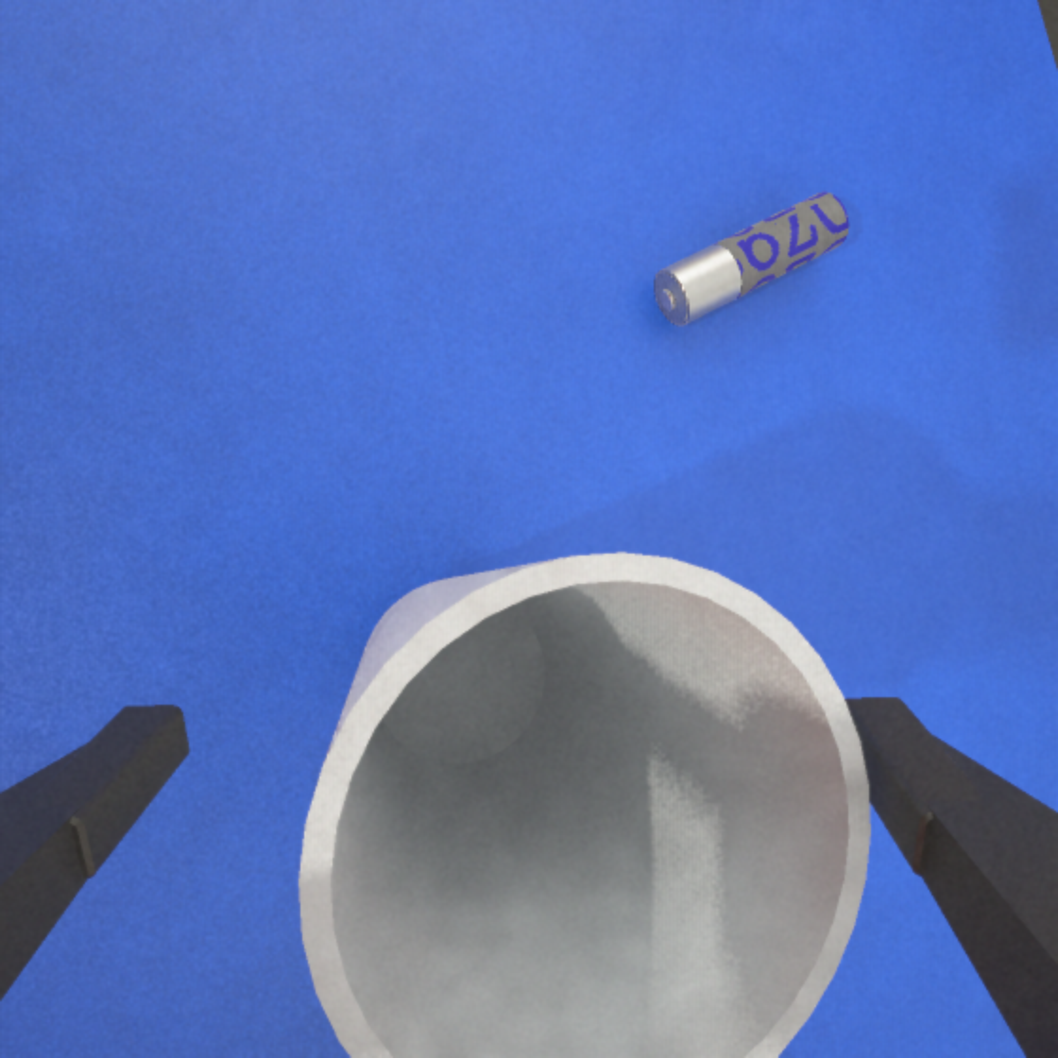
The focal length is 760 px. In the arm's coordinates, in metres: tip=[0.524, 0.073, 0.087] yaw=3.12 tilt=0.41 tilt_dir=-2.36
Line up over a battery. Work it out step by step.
Battery: at (750, 257)
Where the gripper would land: (436, 645)
Offset right in the image ≈ 0.076 m
Offset up in the image ≈ 0.090 m
Image right, in the arm's axes = (cos(yaw), sin(yaw)) = (cos(3.12), sin(3.12)) = (-1.000, 0.022)
Image up, in the arm's axes = (-sin(yaw), cos(yaw)) = (-0.022, -1.000)
Move = offset right × image right + offset up × image up = 0.076 × (-1.000, 0.022) + 0.090 × (-0.022, -1.000) = (-0.078, -0.088) m
Target = tip + move = (0.524, 0.073) + (-0.078, -0.088) = (0.446, -0.015) m
Length of the move = √((-0.078)² + (-0.088)²) = 0.118 m
Already lined up (within 0.02 m)? 0.118 ≥ 0.02, so no
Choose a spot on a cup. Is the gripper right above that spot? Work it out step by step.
Cup: at (584, 820)
Where the gripper would land: (436, 645)
Offset right in the image ≈ 0.022 m
Offset up in the image ≈ -0.027 m
Image right, in the arm's axes = (cos(yaw), sin(yaw)) = (cos(3.12), sin(3.12)) = (-1.000, 0.022)
Image up, in the arm's axes = (-sin(yaw), cos(yaw)) = (-0.022, -1.000)
Move = offset right × image right + offset up × image up = 0.022 × (-1.000, 0.022) + (-0.027) × (-0.022, -1.000) = (-0.021, 0.027) m
Target = tip + move = (0.524, 0.073) + (-0.021, 0.027) = (0.503, 0.100) m
Length of the move = √((-0.021)² + 0.027²) = 0.034 m
Lined up (within 0.02 m)? 0.034 ≥ 0.02, so no
